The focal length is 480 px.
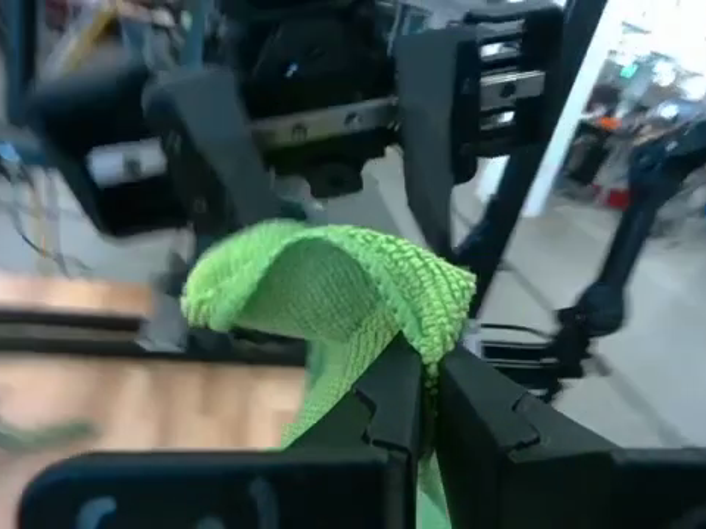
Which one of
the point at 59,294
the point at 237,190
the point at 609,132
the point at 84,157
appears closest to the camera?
the point at 237,190

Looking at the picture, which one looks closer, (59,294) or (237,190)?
(237,190)

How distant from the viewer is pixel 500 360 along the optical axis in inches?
30.66

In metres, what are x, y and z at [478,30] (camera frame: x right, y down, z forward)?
(0.042, -0.078, 0.156)

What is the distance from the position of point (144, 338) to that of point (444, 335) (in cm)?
61.7

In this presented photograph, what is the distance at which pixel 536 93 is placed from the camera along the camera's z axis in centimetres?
17.6

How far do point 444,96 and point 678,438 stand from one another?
247.5 cm

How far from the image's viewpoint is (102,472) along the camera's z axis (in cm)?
3.6

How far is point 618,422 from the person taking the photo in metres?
2.016

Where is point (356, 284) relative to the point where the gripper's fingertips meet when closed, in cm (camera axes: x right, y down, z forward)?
(-1.5, -1.6, 0.1)

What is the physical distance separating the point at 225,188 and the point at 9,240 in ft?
8.532

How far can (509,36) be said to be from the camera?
6.44 inches

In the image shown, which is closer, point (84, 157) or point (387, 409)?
point (387, 409)

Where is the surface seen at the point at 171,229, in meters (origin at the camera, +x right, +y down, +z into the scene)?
(-0.071, -0.014, 0.192)

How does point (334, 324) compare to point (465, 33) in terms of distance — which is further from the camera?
point (465, 33)

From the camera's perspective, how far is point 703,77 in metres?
3.833

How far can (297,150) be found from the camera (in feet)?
0.594

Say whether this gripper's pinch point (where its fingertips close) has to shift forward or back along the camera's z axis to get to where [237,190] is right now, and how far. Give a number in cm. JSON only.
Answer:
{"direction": "forward", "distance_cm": 3.1}

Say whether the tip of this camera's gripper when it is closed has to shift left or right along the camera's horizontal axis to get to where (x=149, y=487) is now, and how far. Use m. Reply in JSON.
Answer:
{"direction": "left", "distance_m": 0.031}

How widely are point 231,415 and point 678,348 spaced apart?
9.930ft

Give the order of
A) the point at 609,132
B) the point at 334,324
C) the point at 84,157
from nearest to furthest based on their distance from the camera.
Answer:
the point at 334,324
the point at 84,157
the point at 609,132

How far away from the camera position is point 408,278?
9.8 cm

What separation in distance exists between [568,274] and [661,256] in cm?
138.5

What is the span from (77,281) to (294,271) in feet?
2.414

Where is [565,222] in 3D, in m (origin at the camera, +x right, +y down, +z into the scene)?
(2.022, -0.399, 4.412)

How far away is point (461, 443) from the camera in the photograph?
7.4 cm

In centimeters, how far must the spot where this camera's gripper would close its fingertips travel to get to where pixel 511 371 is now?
72.6
